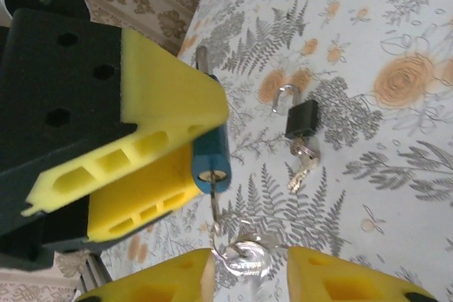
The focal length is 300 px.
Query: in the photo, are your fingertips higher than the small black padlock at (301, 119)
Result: no
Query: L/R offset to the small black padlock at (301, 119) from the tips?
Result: 47 millimetres right
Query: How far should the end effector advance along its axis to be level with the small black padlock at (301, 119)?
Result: 175 millimetres
